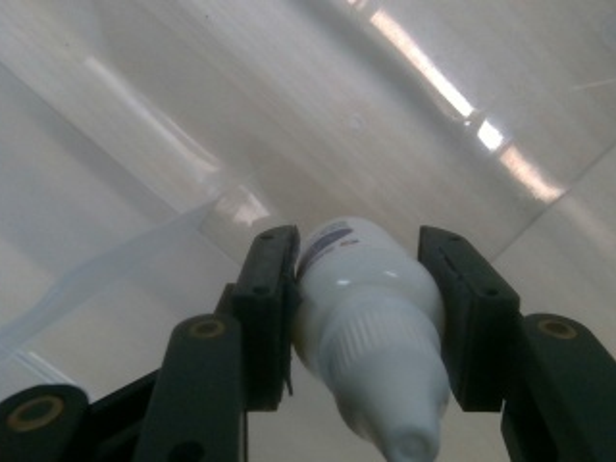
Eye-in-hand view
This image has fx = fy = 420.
true distance point <385, 318> to point <582, 104>	12 cm
measured depth of point <595, 101>	14 cm
camera range to point <582, 104>	14 cm
point <595, 101> / point <384, 349> distance	13 cm
point <410, 139>/point <385, 318> closer to camera	point <385, 318>
